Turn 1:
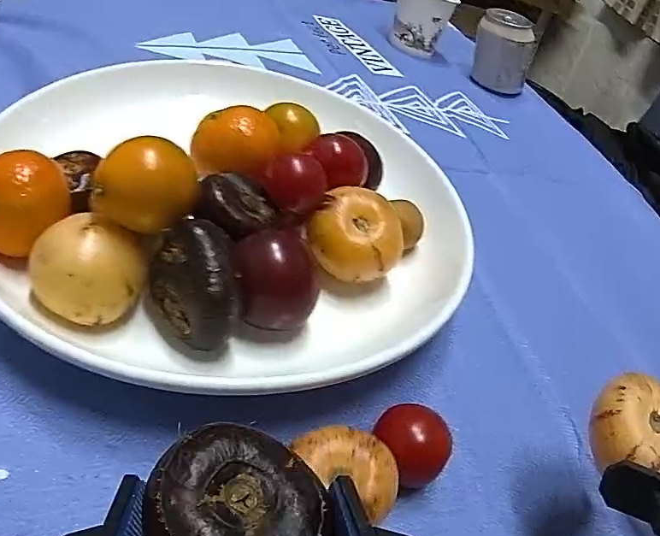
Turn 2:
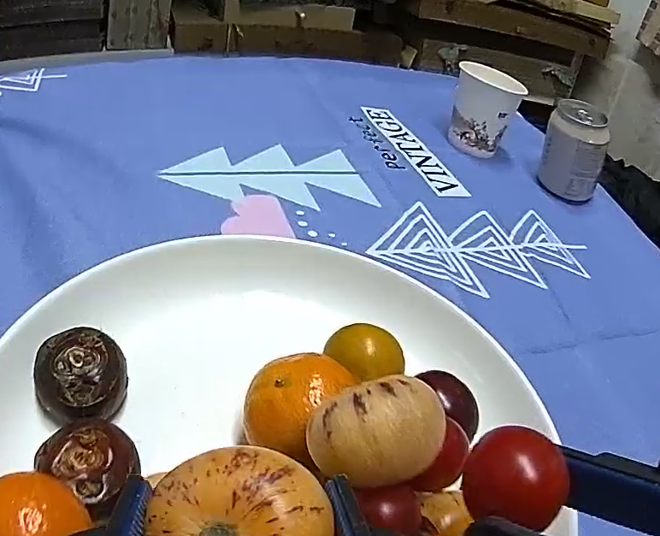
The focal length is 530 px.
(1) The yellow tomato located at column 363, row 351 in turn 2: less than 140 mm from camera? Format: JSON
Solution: {"answer": false}
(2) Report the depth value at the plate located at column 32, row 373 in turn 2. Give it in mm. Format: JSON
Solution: {"answer_mm": 196}
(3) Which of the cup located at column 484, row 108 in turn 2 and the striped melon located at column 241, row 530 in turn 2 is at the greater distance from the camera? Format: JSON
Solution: {"answer": "cup"}
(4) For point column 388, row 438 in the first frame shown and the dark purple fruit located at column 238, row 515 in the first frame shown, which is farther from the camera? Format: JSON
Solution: {"answer": "point column 388, row 438 in the first frame shown"}
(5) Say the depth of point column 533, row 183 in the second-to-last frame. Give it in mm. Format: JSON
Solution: {"answer_mm": 417}
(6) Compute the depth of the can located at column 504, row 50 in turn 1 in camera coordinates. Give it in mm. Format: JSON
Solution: {"answer_mm": 530}
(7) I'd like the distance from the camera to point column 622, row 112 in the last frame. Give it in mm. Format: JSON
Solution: {"answer_mm": 1531}
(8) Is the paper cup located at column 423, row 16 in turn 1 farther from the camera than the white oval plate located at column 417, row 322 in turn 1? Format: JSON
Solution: {"answer": true}
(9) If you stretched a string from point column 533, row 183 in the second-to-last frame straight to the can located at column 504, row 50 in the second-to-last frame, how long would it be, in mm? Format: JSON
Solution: {"answer_mm": 205}
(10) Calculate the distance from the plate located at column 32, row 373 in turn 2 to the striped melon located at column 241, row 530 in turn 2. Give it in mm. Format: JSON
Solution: {"answer_mm": 154}
